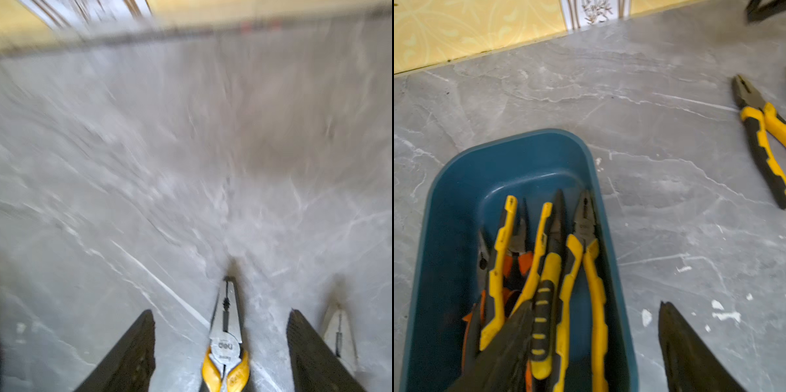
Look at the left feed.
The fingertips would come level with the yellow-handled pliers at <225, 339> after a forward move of 3.1 cm.
